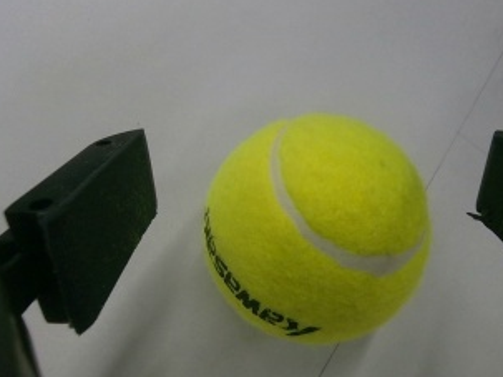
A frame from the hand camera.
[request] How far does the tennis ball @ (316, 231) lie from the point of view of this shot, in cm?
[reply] About 7.9cm
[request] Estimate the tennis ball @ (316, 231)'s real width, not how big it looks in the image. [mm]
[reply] About 58mm
